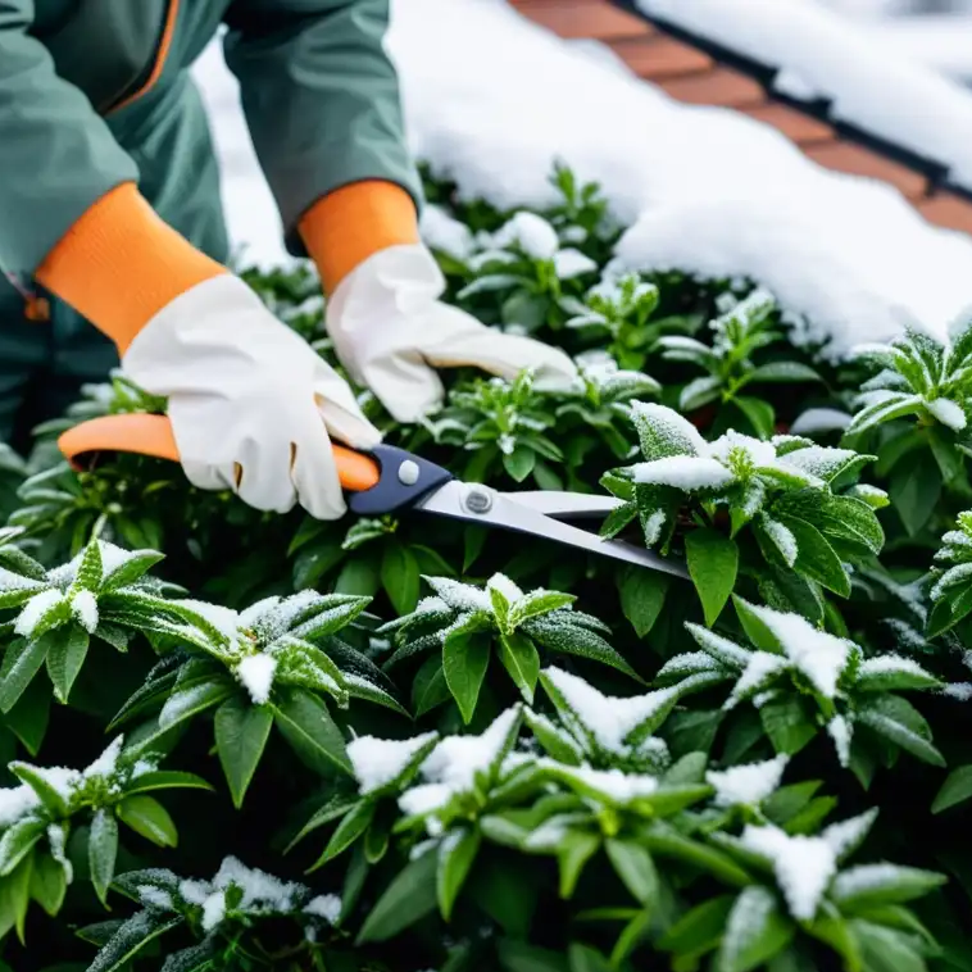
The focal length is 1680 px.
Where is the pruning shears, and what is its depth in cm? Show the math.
Pixel: (400, 487)
Endpoints: (68, 430), (684, 566)
Span in the image = sqrt((684 - 68)^2 + (566 - 430)^2) = 631 px
True span ≈ 29.4 cm
Depth = focal length * true span / span in the image = 1680 * 29.4 / 631 = 78.3 cm
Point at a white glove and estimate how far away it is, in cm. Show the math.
Pixel: (249, 398)
Endpoints: (164, 309), (343, 511)
Span in the image = sqrt((343 - 164)^2 + (511 - 309)^2) = 270 px
True span ≈ 13.3 cm
Depth = focal length * true span / span in the image = 1680 * 13.3 / 270 = 82.8 cm
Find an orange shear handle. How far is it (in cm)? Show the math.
Pixel: (163, 445)
Endpoints: (63, 432), (378, 472)
Span in the image = sqrt((378 - 63)^2 + (472 - 432)^2) = 318 px
True span ≈ 15.7 cm
Depth = focal length * true span / span in the image = 1680 * 15.7 / 318 = 82.9 cm
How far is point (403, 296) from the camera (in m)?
0.95
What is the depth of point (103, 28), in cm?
91.9
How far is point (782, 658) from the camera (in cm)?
66.1
